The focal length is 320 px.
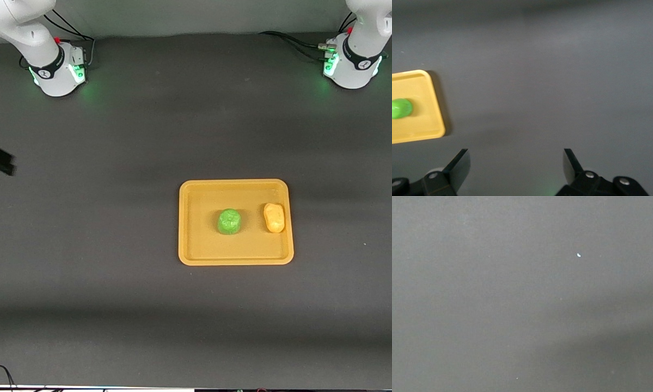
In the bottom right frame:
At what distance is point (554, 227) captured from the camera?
1.578ft

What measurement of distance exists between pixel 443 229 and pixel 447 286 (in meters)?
0.09

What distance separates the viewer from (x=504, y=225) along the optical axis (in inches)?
19.15

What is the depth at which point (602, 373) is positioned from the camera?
0.52 metres

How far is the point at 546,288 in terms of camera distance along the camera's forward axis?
498 millimetres

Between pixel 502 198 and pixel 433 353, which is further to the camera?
pixel 433 353

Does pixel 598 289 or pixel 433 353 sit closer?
pixel 598 289

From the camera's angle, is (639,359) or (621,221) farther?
(639,359)

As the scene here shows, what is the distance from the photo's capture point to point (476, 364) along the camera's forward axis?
0.53 m

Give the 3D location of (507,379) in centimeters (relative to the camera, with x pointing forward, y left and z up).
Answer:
(52.8, 2.3, -14.3)

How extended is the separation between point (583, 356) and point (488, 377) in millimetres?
161

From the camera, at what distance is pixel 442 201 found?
487mm

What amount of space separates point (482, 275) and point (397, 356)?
0.645 ft

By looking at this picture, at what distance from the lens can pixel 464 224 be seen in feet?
1.61

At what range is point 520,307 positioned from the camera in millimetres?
506

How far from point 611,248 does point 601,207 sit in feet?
0.21

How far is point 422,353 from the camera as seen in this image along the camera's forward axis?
0.53 metres

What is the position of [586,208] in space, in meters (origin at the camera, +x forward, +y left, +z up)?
(0.473, -0.098, 0.129)

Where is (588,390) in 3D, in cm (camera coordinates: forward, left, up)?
(52.2, -11.2, -16.4)

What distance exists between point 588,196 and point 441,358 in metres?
0.35

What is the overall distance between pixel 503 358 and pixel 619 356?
0.19m
